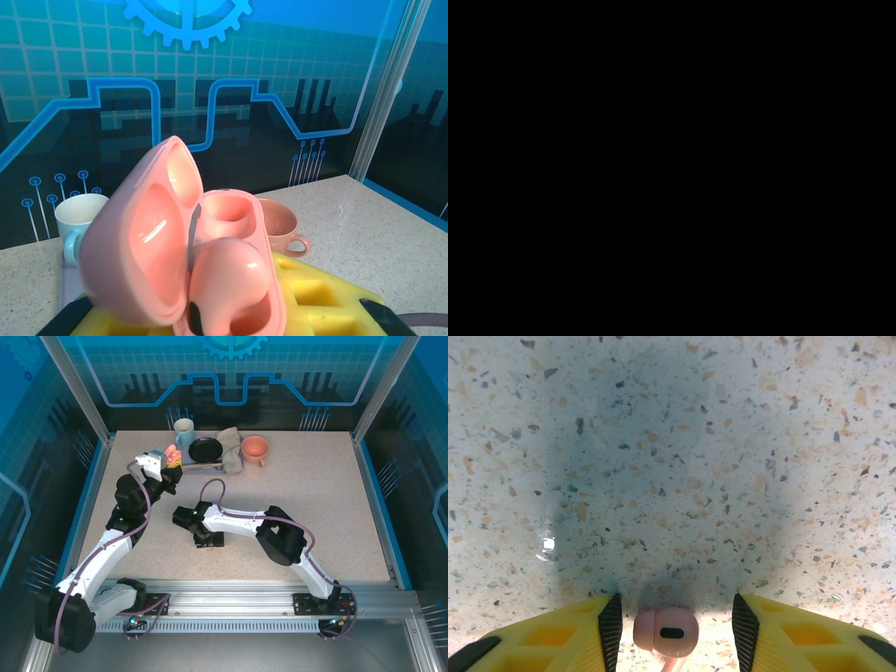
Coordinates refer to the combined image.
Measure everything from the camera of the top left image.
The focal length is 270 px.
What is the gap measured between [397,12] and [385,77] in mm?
161

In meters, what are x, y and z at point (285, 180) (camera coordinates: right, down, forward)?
(0.173, 0.036, 0.770)

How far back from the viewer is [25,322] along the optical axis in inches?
14.57

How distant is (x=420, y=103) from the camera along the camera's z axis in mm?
721

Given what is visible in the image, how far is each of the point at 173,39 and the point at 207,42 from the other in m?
0.066

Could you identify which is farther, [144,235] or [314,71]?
[314,71]

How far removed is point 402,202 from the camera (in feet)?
2.569

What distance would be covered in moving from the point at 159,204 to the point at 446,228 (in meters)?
0.864

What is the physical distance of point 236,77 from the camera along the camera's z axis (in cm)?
55.8

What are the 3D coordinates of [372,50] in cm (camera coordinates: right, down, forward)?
(39.2, -31.0, 71.1)

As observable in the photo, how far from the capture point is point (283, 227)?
540mm

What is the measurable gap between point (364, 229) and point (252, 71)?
444mm

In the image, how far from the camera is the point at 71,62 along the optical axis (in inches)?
16.21

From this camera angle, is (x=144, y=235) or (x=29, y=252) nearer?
(x=144, y=235)

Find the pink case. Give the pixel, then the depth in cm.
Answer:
(144,245), 5.4 cm

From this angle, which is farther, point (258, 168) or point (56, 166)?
point (258, 168)

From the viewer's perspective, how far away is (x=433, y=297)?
18.65 inches

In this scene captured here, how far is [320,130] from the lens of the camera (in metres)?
0.751
